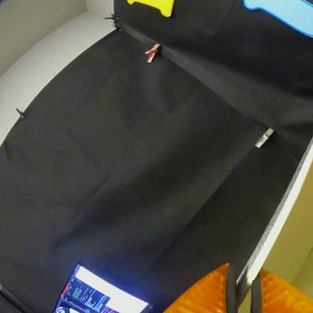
How far away does the lit screen @ (101, 305) sit from the point where this was shot in millimeters?
=> About 715 millimeters from the camera.
What's the camera depth reading for the spot at (77, 64) in millimeters?
=> Around 1126 millimeters.
What's the camera depth reading for the spot at (221, 95) in millimeters?
=> Looks like 919 millimeters.
Give the depth of the spot at (94, 82) relative to the camera. I need it in millimeters.
=> Close to 1062 millimeters.
